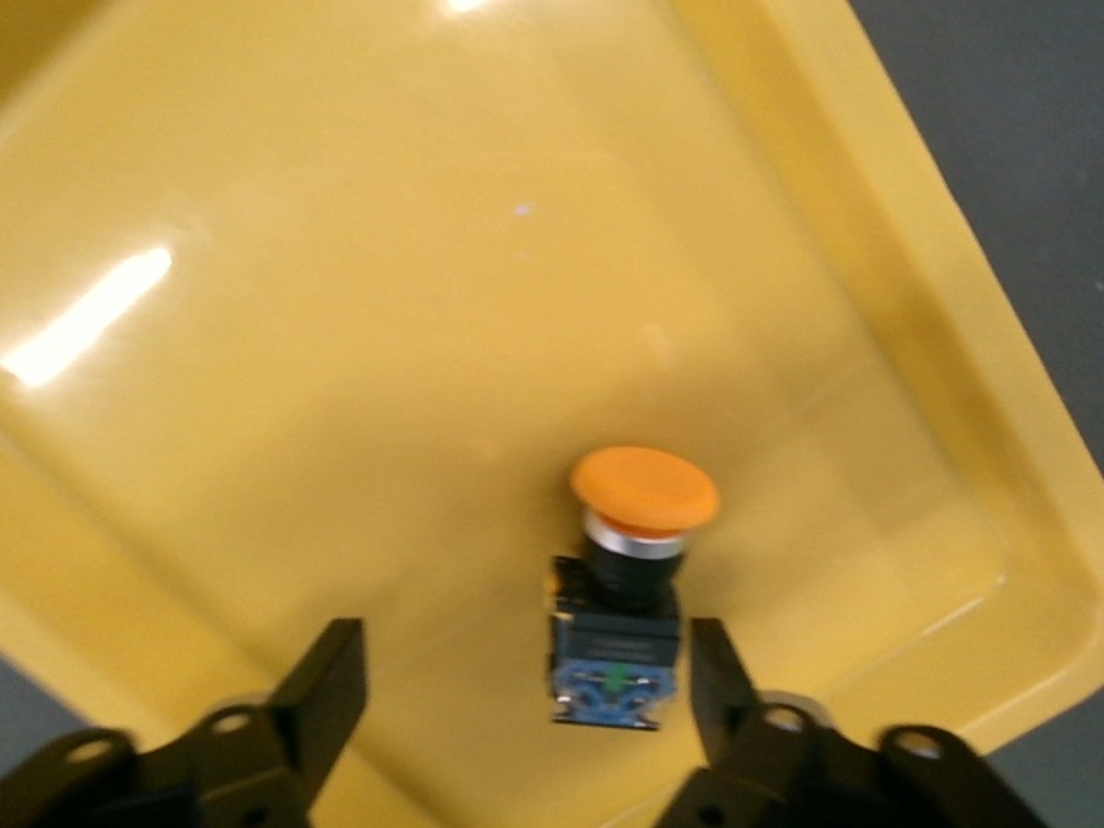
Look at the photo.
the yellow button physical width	1.5 in
